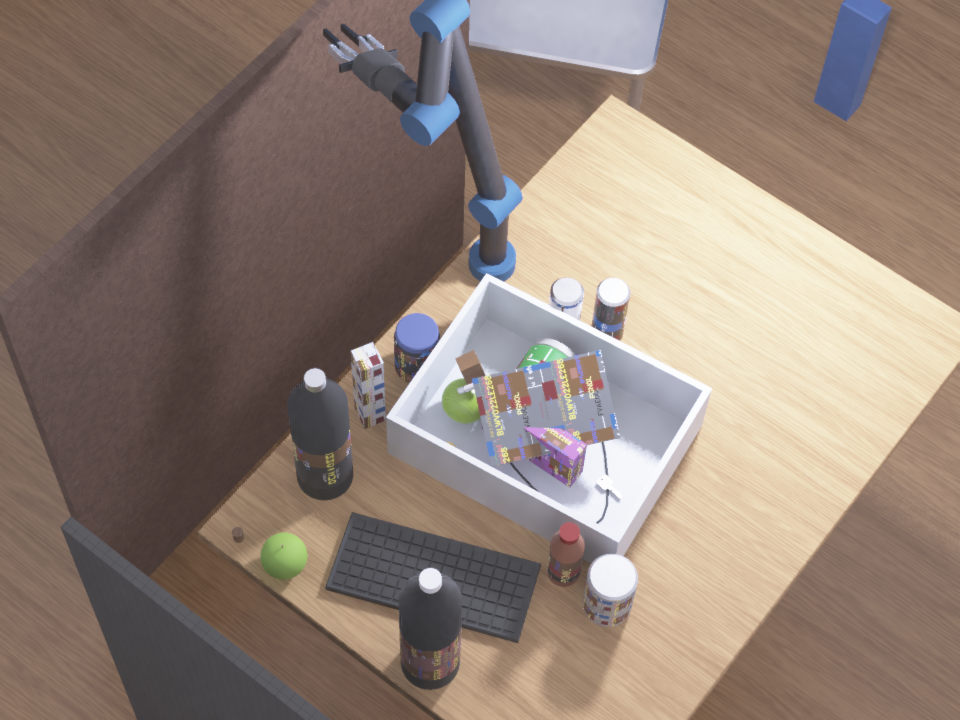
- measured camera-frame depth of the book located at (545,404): 9.6 feet
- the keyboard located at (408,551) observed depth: 9.6 feet
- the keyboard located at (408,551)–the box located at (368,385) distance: 0.8 feet
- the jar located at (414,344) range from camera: 9.8 feet
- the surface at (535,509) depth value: 9.5 feet
